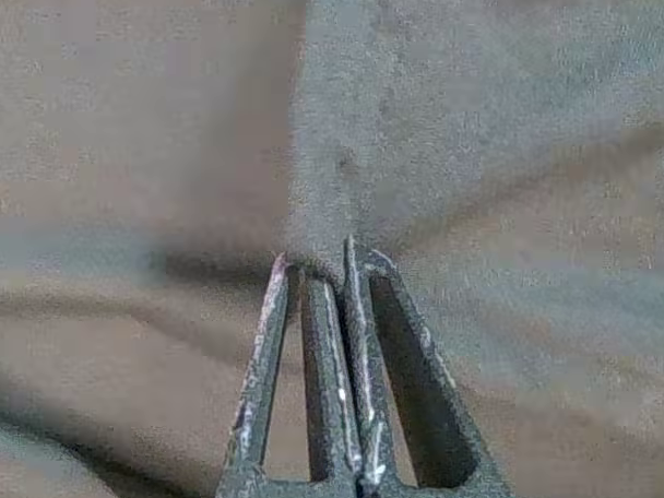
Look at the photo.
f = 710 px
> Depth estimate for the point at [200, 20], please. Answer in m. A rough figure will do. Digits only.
0.14
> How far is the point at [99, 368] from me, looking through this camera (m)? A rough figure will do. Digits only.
0.15
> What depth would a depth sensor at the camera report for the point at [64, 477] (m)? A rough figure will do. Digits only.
0.16
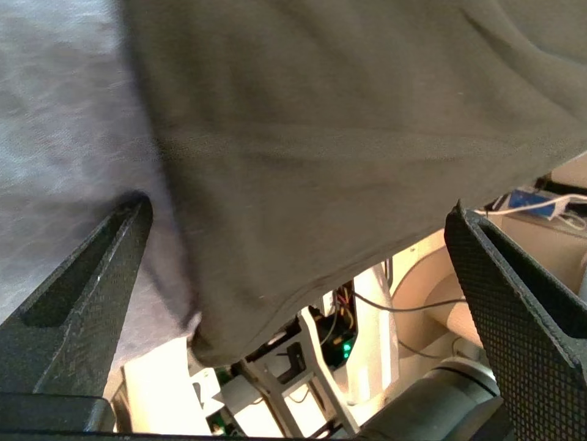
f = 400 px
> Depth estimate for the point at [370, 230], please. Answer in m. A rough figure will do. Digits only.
0.17
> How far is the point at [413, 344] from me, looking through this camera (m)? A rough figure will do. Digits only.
1.24
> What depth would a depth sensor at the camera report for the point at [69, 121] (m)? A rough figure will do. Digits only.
0.08
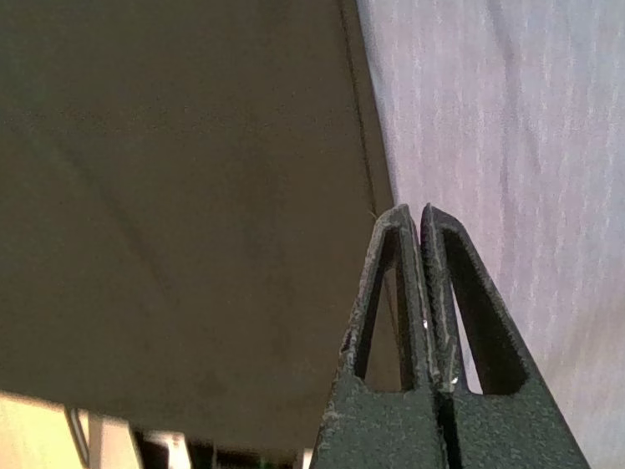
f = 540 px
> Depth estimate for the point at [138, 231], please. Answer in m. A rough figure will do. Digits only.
0.23
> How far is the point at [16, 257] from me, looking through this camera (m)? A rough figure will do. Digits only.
0.24
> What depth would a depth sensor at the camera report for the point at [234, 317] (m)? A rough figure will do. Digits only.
0.23
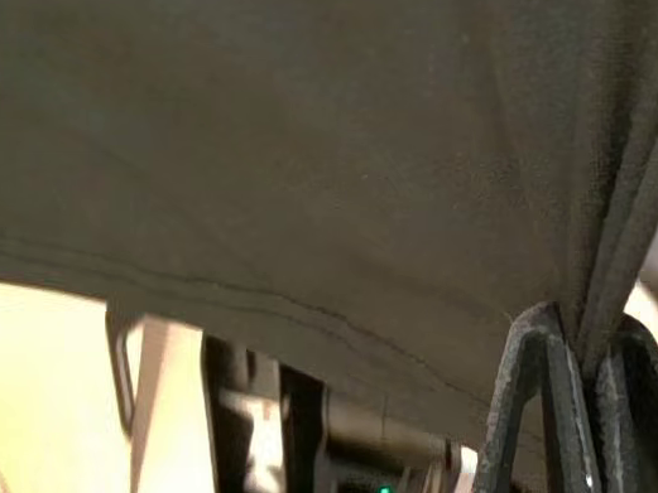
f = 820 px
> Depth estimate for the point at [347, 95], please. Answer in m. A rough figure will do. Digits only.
0.18
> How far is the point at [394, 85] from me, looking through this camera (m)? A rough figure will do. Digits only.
0.18
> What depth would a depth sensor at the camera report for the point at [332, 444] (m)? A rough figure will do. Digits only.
0.73
